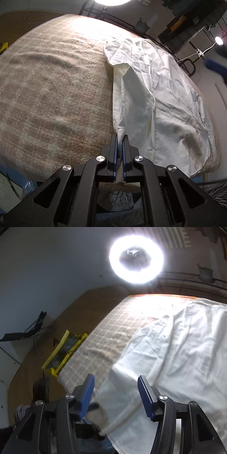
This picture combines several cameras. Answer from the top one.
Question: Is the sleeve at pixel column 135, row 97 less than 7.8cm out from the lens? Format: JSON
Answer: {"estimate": false}

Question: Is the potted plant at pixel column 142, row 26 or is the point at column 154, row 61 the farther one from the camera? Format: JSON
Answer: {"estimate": "potted plant at pixel column 142, row 26"}

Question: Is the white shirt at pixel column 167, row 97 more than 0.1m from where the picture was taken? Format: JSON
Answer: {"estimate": true}

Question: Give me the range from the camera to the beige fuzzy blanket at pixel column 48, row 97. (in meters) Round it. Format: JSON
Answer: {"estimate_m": 0.15}

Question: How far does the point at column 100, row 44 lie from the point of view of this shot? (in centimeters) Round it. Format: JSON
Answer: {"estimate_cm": 27}

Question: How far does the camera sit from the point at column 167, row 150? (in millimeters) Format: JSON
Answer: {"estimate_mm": 196}

